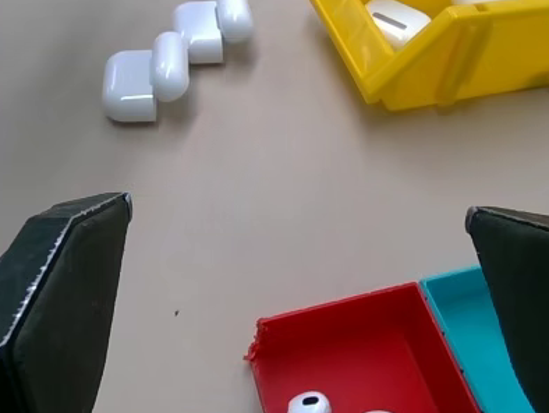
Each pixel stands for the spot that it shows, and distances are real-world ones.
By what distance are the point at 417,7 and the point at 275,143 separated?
0.524ft

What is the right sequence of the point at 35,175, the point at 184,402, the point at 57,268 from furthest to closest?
1. the point at 35,175
2. the point at 184,402
3. the point at 57,268

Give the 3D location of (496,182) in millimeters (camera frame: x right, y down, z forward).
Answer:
(119, -13, 296)

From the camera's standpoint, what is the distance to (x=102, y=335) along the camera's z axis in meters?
0.082

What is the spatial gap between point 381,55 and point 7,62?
0.224 m

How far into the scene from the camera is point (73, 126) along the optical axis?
30.2cm

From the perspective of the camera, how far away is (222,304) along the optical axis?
244mm

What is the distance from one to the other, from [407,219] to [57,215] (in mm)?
223

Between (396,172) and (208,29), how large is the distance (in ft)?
0.468

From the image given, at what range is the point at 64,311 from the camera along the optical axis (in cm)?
6.8

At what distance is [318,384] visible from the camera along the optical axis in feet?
0.734

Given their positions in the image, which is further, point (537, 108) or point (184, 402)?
point (537, 108)

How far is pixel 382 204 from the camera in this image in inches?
11.15

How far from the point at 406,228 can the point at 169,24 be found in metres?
0.209

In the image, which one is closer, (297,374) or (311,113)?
(297,374)

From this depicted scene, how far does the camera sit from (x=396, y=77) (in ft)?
0.956

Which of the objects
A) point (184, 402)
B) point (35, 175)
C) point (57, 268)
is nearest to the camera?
point (57, 268)

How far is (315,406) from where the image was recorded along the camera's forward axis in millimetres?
209

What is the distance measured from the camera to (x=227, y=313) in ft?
0.792

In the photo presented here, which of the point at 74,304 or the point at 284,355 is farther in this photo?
the point at 284,355

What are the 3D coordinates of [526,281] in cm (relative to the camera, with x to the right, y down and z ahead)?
(3.8, 1.1, 8.4)

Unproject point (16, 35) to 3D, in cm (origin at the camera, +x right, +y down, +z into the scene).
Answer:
(-16.6, -11.0, 34.5)

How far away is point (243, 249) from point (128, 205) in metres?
0.164
